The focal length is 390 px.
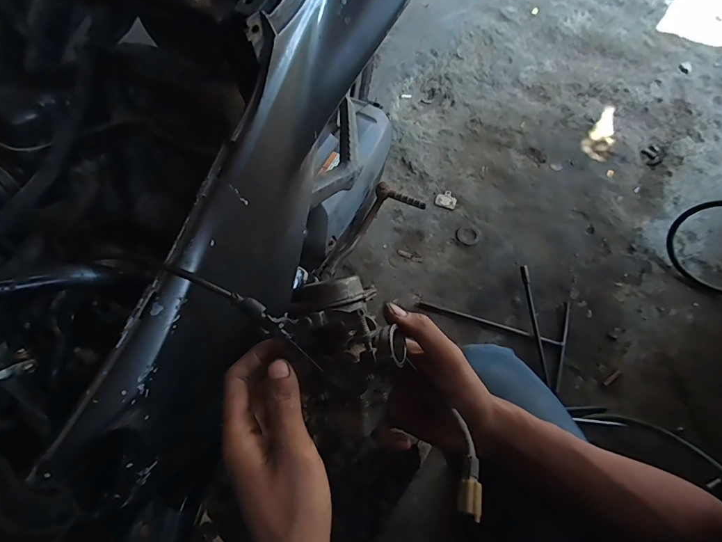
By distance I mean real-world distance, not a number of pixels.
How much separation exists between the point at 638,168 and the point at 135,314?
1.191 metres

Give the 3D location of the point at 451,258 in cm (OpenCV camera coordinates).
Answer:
(21.1, -2.9, 91.9)

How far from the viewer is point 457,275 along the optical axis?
904 millimetres

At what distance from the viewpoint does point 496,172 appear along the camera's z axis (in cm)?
103.1

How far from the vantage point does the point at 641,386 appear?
77.0cm

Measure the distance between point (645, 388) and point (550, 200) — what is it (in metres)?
0.463

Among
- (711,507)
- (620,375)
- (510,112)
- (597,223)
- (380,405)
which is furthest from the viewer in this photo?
(510,112)

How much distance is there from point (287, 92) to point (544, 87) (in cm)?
113.7

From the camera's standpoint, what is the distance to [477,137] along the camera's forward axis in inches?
43.34

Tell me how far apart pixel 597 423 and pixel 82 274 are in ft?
2.768

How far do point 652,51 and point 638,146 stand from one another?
1.194ft

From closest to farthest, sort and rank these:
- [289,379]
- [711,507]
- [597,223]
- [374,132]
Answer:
1. [289,379]
2. [711,507]
3. [374,132]
4. [597,223]

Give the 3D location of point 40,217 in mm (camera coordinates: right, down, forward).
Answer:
(-344, -57, 406)

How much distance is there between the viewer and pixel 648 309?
843 millimetres

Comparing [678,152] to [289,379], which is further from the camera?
[678,152]

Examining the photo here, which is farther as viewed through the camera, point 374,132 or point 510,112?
point 510,112

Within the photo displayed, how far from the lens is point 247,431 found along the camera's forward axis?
0.254 m

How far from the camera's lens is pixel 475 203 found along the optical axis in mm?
988

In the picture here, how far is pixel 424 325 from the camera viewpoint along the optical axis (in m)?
0.309

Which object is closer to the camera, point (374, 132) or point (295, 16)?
point (295, 16)

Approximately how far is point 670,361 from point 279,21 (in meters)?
0.918

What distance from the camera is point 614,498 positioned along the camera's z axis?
34.1 cm

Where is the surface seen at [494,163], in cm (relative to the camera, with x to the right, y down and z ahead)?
(35.2, -28.5, 105.4)
